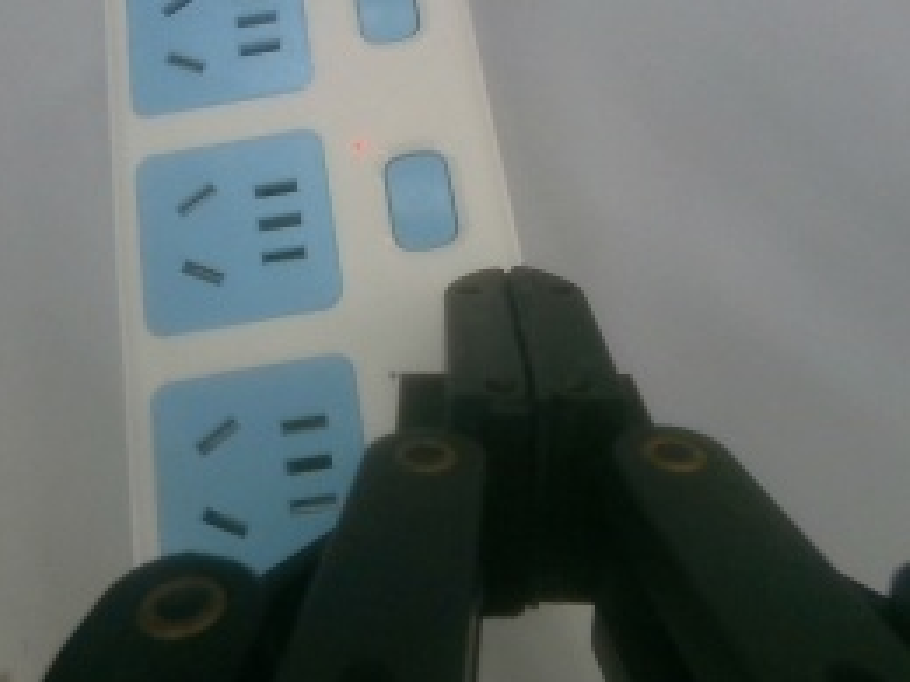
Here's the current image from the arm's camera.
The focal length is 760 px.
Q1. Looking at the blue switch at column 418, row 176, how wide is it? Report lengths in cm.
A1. 1.2 centimeters.

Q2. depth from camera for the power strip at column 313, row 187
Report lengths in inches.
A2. 5.3 inches.

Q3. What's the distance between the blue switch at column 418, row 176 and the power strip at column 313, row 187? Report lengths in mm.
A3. 19 millimeters.

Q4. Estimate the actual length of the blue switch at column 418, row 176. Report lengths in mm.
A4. 18 millimeters.

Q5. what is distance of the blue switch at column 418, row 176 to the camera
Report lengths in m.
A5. 0.136 meters.

